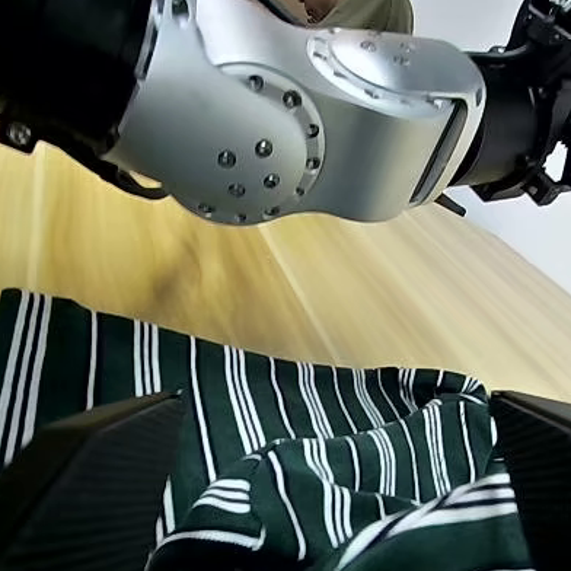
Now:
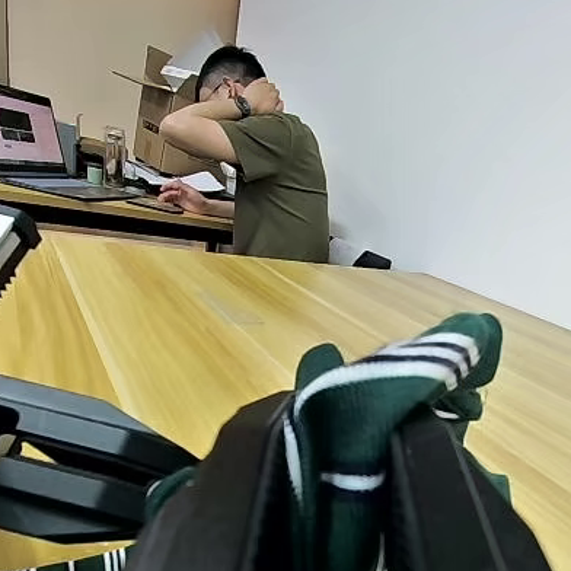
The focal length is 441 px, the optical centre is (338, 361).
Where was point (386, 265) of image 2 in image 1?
[461, 212]
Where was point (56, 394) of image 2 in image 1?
moved
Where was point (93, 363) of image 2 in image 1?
hidden
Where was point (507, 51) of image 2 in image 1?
out of view
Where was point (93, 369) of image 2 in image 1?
hidden
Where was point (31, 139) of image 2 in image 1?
out of view
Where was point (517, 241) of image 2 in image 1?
out of view
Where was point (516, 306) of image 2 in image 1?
out of view
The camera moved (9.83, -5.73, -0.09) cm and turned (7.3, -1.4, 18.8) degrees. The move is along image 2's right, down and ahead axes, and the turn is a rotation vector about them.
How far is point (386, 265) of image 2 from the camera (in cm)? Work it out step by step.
In image 1: (461, 212)
Lens distortion: small
Without the rotation = (461, 212) rotated by (-7.3, 1.4, -18.8) degrees = (424, 239)
Disparity in x = 424 - 386 = 38 px
Pixels from centre = 424 - 338 = 86 px
Depth = (focal length * move right - pixels from centre * move ahead) / disparity = (441 * 9.83 - 86 * (-0.09)) / 38 = (4335.03 - (-7.74)) / 38 = 4342.77 / 38 = 114.3 cm
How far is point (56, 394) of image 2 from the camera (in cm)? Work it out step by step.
In image 1: it moved, so can't triangulate
Estimated depth: about 12.7 cm
